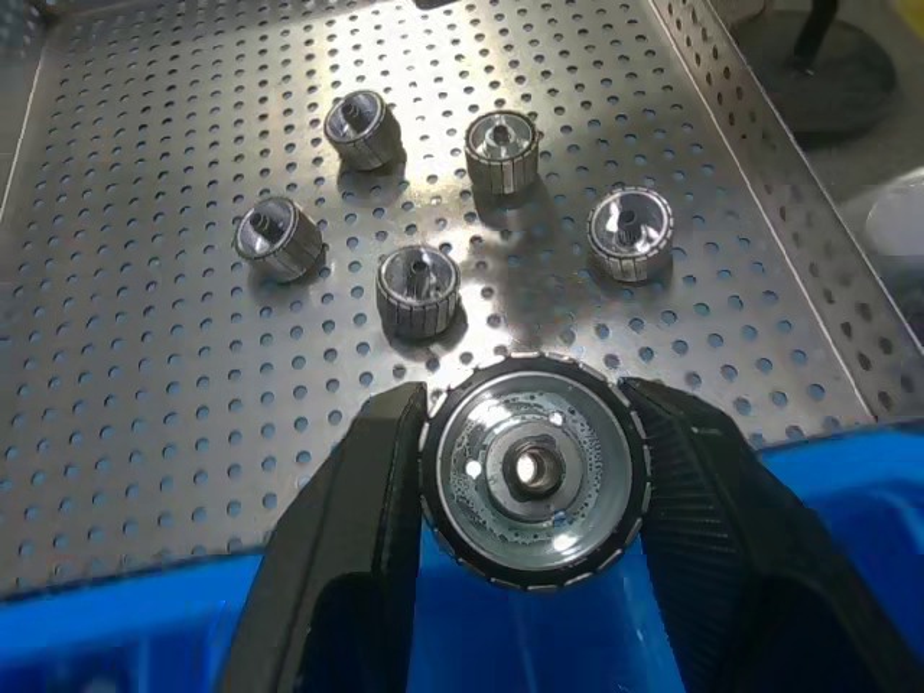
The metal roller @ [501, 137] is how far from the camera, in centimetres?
It's roughly 26.9 centimetres from the lens.

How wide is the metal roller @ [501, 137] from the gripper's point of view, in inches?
It's about 1.4 inches across.

